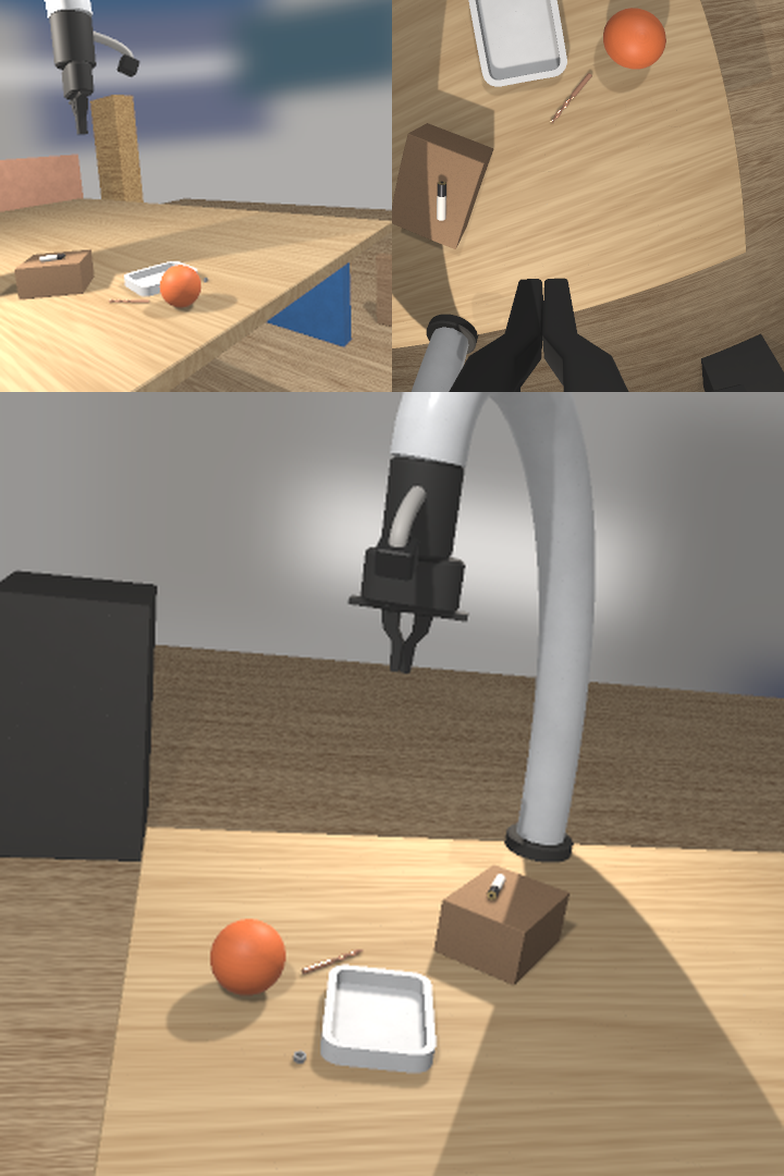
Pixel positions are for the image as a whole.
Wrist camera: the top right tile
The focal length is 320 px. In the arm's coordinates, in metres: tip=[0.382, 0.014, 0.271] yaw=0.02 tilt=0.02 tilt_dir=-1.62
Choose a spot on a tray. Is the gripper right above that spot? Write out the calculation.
Tray: pixel (518, 39)
Spot straight below the gripper: (551, 130)
Offset right in the picture ≈ -0.033 m
Offset up in the picture ≈ 0.111 m
Picture right, in the arm's axes = (cos(yaw), sin(yaw)) = (cos(0.02), sin(0.02)) = (1.000, 0.020)
Picture up, in the arm's axes = (-sin(yaw), cos(yaw)) = (-0.020, 1.000)
Move = offset right × picture right + offset up × picture up = -0.033 × (1.000, 0.020) + 0.111 × (-0.020, 1.000) = (-0.035, 0.110) m
Target = tip + move = (0.382, 0.014) + (-0.035, 0.110) = (0.347, 0.124) m
Distance to move = √((-0.035)² + 0.110²) = 0.115 m
Lined up (within 0.02 m)? 0.115 ≥ 0.02, so no
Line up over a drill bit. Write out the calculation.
Drill bit: pixel (573, 96)
Spot straight below the gripper: (551, 130)
Offset right in the picture ≈ 0.027 m
Offset up in the picture ≈ 0.041 m
Picture right, in the arm's axes = (cos(yaw), sin(yaw)) = (cos(0.02), sin(0.02)) = (1.000, 0.020)
Picture up, in the arm's axes = (-sin(yaw), cos(yaw)) = (-0.020, 1.000)
Move = offset right × picture right + offset up × picture up = 0.027 × (1.000, 0.020) + 0.041 × (-0.020, 1.000) = (0.026, 0.042) m
Target = tip + move = (0.382, 0.014) + (0.026, 0.042) = (0.408, 0.056) m
Distance to move = √(0.026² + 0.042²) = 0.049 m
Lined up before the move (within 0.02 m)? 0.049 ≥ 0.02, so no
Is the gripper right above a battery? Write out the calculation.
Battery: pixel (441, 201)
Spot straight below the gripper: (551, 130)
Offset right in the picture ≈ -0.122 m
Offset up in the picture ≈ -0.055 m
Picture right, in the arm's axes = (cos(yaw), sin(yaw)) = (cos(0.02), sin(0.02)) = (1.000, 0.020)
Picture up, in the arm's axes = (-sin(yaw), cos(yaw)) = (-0.020, 1.000)
Move = offset right × picture right + offset up × picture up = -0.122 × (1.000, 0.020) + (-0.055) × (-0.020, 1.000) = (-0.121, -0.057) m
Target = tip + move = (0.382, 0.014) + (-0.121, -0.057) = (0.261, -0.043) m
Distance to move = √((-0.121)² + (-0.057)²) = 0.134 m
Lined up (within 0.02 m)? 0.134 ≥ 0.02, so no
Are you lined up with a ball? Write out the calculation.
Ball: pixel (634, 38)
Spot straight below the gripper: (551, 130)
Offset right in the picture ≈ 0.083 m
Offset up in the picture ≈ 0.104 m
Picture right, in the arm's axes = (cos(yaw), sin(yaw)) = (cos(0.02), sin(0.02)) = (1.000, 0.020)
Picture up, in the arm's axes = (-sin(yaw), cos(yaw)) = (-0.020, 1.000)
Move = offset right × picture right + offset up × picture up = 0.083 × (1.000, 0.020) + 0.104 × (-0.020, 1.000) = (0.081, 0.106) m
Target = tip + move = (0.382, 0.014) + (0.081, 0.106) = (0.463, 0.120) m
Distance to move = √(0.081² + 0.106²) = 0.133 m
Lined up (within 0.02 m)? 0.133 ≥ 0.02, so no
